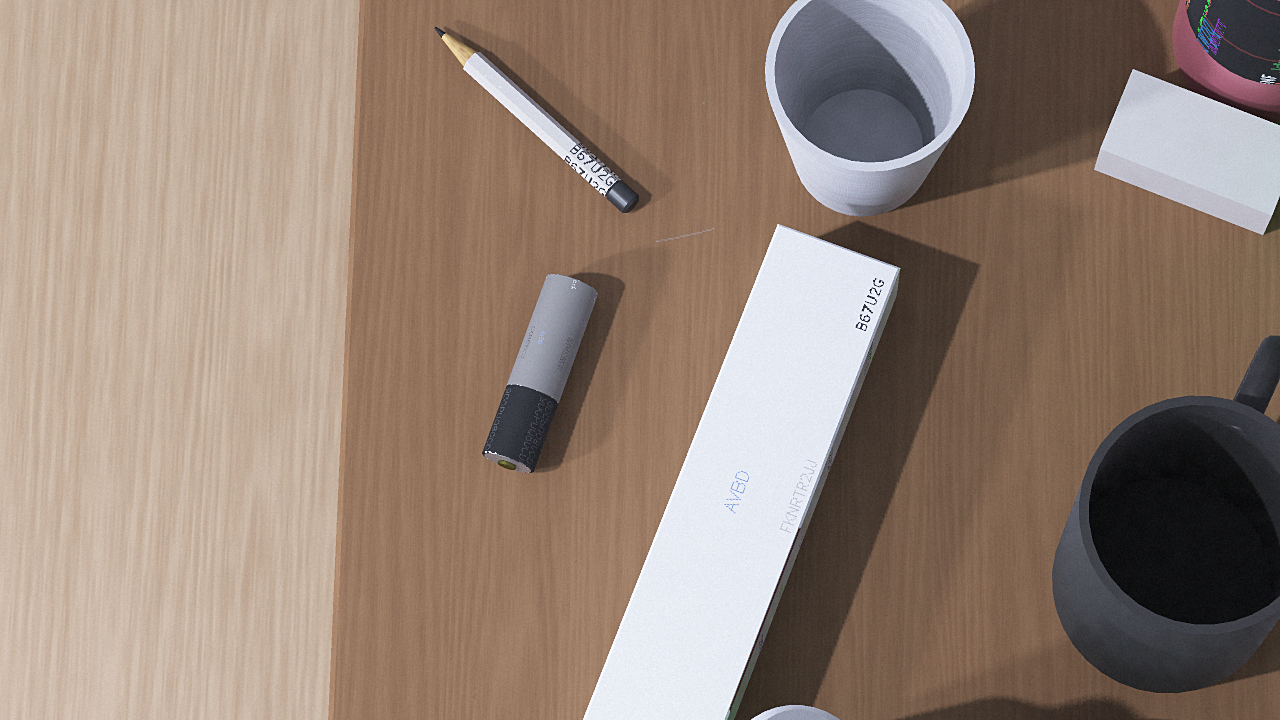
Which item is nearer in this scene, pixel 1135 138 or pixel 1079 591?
pixel 1079 591

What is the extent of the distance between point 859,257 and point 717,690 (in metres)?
0.15

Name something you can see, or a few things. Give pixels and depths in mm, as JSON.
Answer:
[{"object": "pencil", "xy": [543, 125], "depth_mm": 1304}, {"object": "mug", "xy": [1178, 539], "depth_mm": 1266}]

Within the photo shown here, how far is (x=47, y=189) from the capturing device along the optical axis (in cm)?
218.7

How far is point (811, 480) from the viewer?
1.24 metres

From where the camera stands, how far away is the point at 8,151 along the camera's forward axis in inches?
86.37

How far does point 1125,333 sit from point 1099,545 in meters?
0.07

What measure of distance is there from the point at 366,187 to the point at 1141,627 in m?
0.32

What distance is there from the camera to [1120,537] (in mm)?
1267

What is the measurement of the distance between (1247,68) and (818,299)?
0.524ft

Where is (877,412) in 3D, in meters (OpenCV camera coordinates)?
(0.079, 0.018, 1.284)

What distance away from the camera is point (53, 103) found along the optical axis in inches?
86.63

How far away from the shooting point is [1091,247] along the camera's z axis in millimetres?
1296

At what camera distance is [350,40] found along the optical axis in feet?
7.24

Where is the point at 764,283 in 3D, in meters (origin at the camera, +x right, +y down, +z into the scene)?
(0.041, -0.025, 1.259)

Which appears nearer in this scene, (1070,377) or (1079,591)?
(1079,591)

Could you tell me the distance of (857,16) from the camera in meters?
1.26
